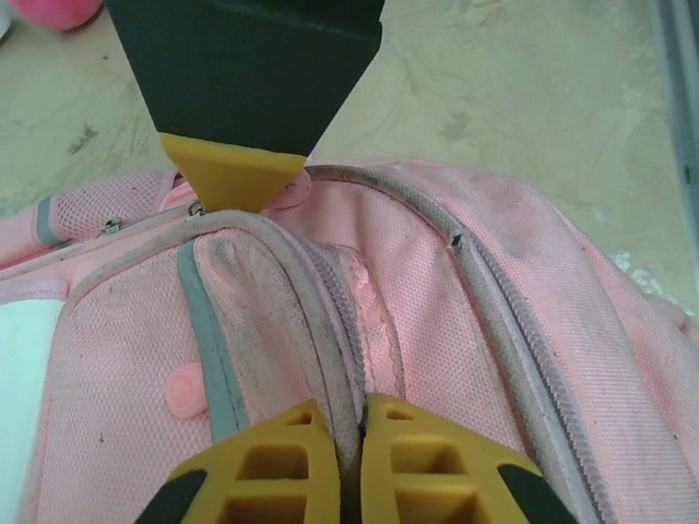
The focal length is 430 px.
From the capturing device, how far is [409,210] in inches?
4.63

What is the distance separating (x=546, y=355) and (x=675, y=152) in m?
0.221

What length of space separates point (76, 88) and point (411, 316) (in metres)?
0.430

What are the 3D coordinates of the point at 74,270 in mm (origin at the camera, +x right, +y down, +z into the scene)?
(-122, 5, 191)

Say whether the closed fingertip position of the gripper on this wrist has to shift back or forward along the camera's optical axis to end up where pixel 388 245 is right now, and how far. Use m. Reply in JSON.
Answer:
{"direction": "forward", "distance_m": 0.022}

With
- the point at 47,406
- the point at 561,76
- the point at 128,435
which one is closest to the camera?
the point at 128,435

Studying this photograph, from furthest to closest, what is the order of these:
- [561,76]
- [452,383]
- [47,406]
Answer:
[561,76] > [47,406] > [452,383]

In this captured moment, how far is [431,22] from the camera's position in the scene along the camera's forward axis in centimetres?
32.3

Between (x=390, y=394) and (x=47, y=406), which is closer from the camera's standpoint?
(x=390, y=394)

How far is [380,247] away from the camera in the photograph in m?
0.116

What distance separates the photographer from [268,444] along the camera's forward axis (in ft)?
0.234

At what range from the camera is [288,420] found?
79 mm

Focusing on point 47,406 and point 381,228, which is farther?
point 47,406

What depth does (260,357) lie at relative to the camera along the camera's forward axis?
0.350 feet

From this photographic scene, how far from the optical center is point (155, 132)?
345mm

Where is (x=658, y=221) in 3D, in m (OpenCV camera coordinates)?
(0.168, -0.020, 0.226)

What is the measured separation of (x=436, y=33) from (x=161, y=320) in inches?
11.59

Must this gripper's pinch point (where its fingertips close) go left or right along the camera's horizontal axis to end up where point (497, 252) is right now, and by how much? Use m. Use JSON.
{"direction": "right", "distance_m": 0.039}

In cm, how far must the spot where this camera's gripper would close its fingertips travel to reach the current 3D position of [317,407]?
1.4

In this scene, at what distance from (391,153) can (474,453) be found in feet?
0.784

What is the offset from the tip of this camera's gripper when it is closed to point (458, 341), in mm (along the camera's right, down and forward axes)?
(25, -15, 4)

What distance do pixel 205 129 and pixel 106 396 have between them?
8.5 centimetres

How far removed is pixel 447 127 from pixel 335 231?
0.612 feet

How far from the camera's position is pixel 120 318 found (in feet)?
0.447

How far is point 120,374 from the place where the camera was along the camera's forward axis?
0.126 metres

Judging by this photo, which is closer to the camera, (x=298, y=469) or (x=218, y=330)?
(x=298, y=469)

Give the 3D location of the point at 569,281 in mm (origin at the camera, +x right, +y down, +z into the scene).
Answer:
(60, 6, 113)
